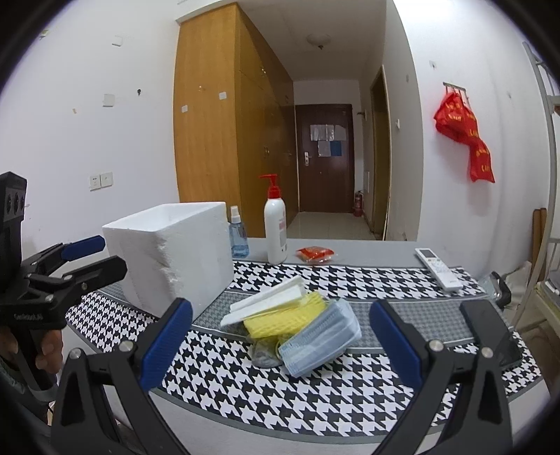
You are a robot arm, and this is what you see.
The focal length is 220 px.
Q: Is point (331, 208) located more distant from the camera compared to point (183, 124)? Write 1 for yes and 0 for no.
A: 1
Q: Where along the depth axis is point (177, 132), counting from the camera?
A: 1.47 metres.
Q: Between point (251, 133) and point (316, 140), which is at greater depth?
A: Point (316, 140).
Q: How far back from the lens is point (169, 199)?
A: 1.55 metres.
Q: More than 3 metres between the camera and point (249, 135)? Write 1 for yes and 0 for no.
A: 0
